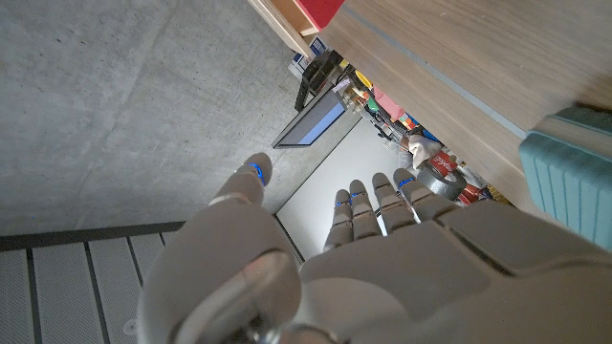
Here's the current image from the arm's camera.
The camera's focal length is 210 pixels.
depth reading for the surface at (202,65): 1.03m
depth reading for the wooden table near (479,66): 0.21m
depth reading for the surface at (158,238): 1.52m
depth reading for the surface at (473,130): 0.32m
depth reading for the surface at (240,130): 1.47m
